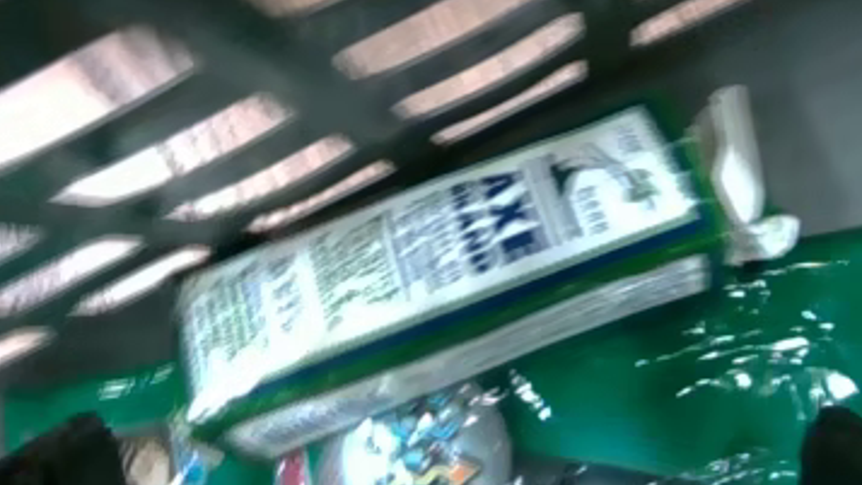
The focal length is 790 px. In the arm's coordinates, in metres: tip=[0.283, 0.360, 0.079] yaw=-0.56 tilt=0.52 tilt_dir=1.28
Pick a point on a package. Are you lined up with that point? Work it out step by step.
Package: at (551, 240)
Going straight down, the gripper lands at: (498, 378)
Error right in the image ≈ 0.010 m
Error up in the image ≈ 0.025 m
Image right, in the arm's axes = (cos(yaw), sin(yaw)) = (cos(-0.56), sin(-0.56)) = (0.847, -0.531)
Image up, in the arm's axes = (-sin(yaw), cos(yaw)) = (0.531, 0.847)
Move = error right · image right + error up · image up = 0.010 · (0.847, -0.531) + 0.025 · (0.531, 0.847) = (0.022, 0.016) m
Target = tip + move = (0.283, 0.360) + (0.022, 0.016) = (0.305, 0.376) m
Length of the move = √(0.022² + 0.016²) = 0.027 m
Lined up (within 0.02 m)? 0.027 ≥ 0.02, so no
